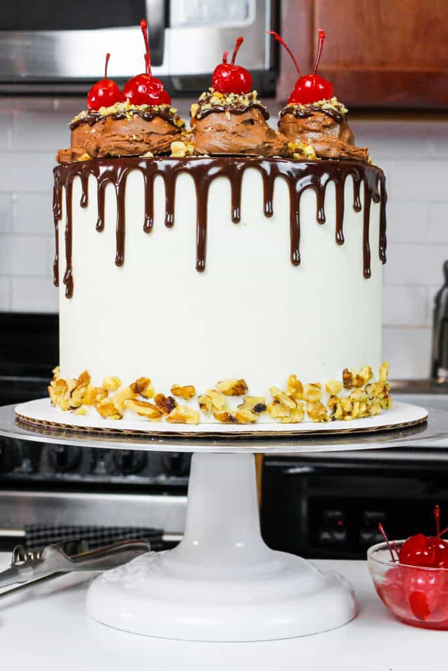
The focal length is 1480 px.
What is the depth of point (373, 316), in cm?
87.0
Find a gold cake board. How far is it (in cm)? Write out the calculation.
Position in the image: (145, 428)
Edge pixels: (18, 422), (421, 422)
Size in the image = 421 − 18 = 403 px
Real size ≈ 21.7 cm
Depth = focal length × real size / size in the image = 1480 × 21.7 / 403 = 79.7 cm
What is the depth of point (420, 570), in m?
0.745
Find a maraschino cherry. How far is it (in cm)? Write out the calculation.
Position in the image: (145, 81)
Edge pixels: (142, 19), (147, 104)
Size in the image = √((147 − 142)² + (104 − 19)²) = 85 px
Real size ≈ 4.9 cm
Depth = focal length × real size / size in the image = 1480 × 4.9 / 85 = 85.3 cm
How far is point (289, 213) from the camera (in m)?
0.819
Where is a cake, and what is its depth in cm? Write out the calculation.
Position in the image: (220, 257)
Edge pixels: (149, 63), (280, 422)
Size in the image = √((280 − 149)² + (422 − 63)²) = 382 px
Real size ≈ 21.3 cm
Depth = focal length × real size / size in the image = 1480 × 21.3 / 382 = 82.5 cm
